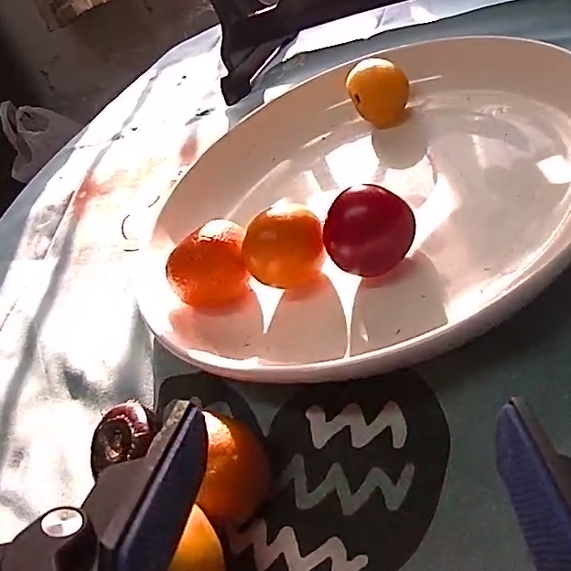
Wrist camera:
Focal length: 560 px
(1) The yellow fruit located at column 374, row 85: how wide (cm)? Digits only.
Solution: 3.7
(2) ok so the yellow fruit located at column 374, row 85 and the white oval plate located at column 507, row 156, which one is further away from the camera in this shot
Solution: yellow fruit
